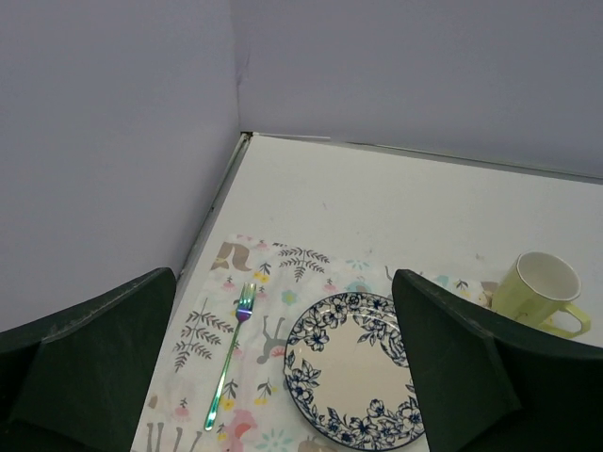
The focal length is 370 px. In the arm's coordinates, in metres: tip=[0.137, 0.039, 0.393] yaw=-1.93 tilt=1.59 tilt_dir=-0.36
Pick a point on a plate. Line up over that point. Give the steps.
Plate: at (353, 378)
Going straight down, the gripper lands at: (288, 451)
Gap right in the picture ~ 0.087 m
Gap up in the picture ~ 0.087 m
Picture right, in the arm's axes = (cos(yaw), sin(yaw)) = (cos(-1.93), sin(-1.93)) = (-0.352, -0.936)
Picture up, in the arm's axes = (-sin(yaw), cos(yaw)) = (0.936, -0.352)
Move = gap right * picture right + gap up * picture up = 0.087 * (-0.352, -0.936) + 0.087 * (0.936, -0.352) = (0.051, -0.112) m
Goal = tip + move = (0.137, 0.039) + (0.051, -0.112) = (0.188, -0.073) m
Distance to move = sqrt(0.051**2 + (-0.112)**2) = 0.123 m
Already lined up (within 0.02 m)? 0.123 >= 0.02, so no
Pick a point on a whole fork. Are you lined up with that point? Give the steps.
Whole fork: at (245, 312)
Going straight down, the gripper lands at: (288, 451)
Gap right in the picture ~ -0.069 m
Gap up in the picture ~ 0.186 m
Picture right, in the arm's axes = (cos(yaw), sin(yaw)) = (cos(-1.93), sin(-1.93)) = (-0.352, -0.936)
Picture up, in the arm's axes = (-sin(yaw), cos(yaw)) = (0.936, -0.352)
Move = gap right * picture right + gap up * picture up = -0.069 * (-0.352, -0.936) + 0.186 * (0.936, -0.352) = (0.198, -0.001) m
Goal = tip + move = (0.137, 0.039) + (0.198, -0.001) = (0.335, 0.038) m
Distance to move = sqrt(0.198**2 + (-0.001)**2) = 0.198 m
Lined up (within 0.02 m)? 0.198 >= 0.02, so no
